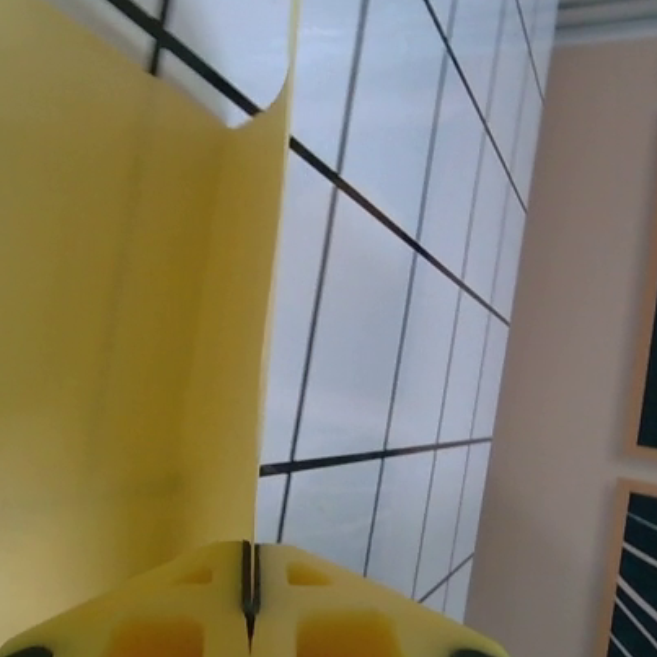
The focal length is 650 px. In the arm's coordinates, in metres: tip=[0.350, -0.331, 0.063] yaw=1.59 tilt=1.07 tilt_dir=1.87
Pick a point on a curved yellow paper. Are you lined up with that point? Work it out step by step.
Curved yellow paper: at (18, 385)
Going straight down, the gripper lands at: (9, 496)
Offset right in the picture: about 0.003 m
Offset up in the picture: about 0.021 m
Picture right, in the arm's axes = (cos(yaw), sin(yaw)) = (cos(1.59), sin(1.59)) = (-0.019, 1.000)
Picture up, in the arm's axes = (-sin(yaw), cos(yaw)) = (-1.000, -0.019)
Move = offset right * picture right + offset up * picture up = 0.003 * (-0.019, 1.000) + 0.021 * (-1.000, -0.019) = (-0.021, 0.003) m
Goal = tip + move = (0.350, -0.331) + (-0.021, 0.003) = (0.329, -0.328) m
Distance to move = sqrt((-0.021)^2 + 0.003^2) = 0.021 m
Lined up (within 0.02 m)? 0.021 >= 0.02, so no
